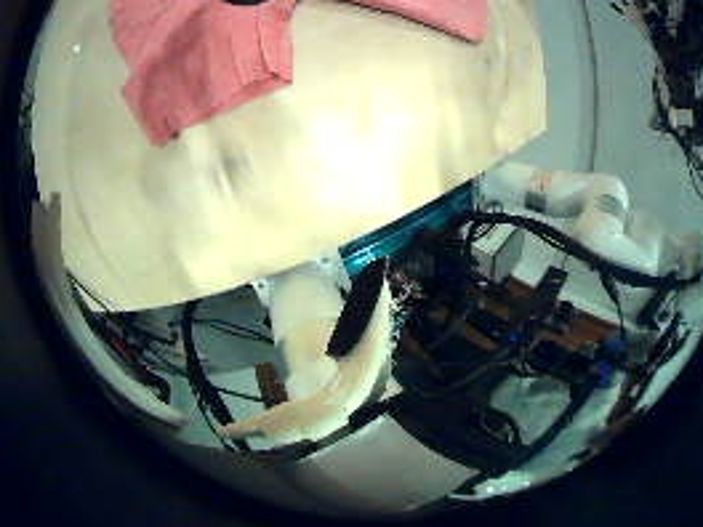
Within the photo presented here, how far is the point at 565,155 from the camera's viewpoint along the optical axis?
23.22 inches

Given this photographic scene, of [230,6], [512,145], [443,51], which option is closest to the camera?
[230,6]

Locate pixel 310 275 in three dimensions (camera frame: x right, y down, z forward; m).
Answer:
(-0.052, 0.017, 0.278)

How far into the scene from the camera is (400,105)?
18.0cm

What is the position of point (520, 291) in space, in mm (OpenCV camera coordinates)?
(1159, 351, 1262)

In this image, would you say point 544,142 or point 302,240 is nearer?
point 302,240

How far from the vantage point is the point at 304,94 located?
14.4 centimetres

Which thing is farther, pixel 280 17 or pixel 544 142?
pixel 544 142

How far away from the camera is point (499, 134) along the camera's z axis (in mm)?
275

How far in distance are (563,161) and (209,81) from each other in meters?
1.373

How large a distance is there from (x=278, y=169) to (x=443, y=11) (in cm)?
29.9

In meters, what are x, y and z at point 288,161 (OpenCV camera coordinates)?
(-0.066, -0.095, 0.183)

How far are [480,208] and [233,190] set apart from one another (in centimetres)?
49.9

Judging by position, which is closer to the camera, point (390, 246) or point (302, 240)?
point (302, 240)

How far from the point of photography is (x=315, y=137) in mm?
175

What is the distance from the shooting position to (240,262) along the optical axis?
0.770 feet

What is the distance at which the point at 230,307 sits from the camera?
0.421 metres

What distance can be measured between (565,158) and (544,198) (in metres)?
0.891

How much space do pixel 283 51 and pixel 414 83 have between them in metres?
0.164

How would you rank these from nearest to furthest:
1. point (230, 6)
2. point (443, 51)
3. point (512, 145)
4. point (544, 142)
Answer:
point (230, 6) → point (443, 51) → point (512, 145) → point (544, 142)

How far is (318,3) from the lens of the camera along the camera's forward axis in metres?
0.081

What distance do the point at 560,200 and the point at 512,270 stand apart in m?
1.316

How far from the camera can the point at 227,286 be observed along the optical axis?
249 mm
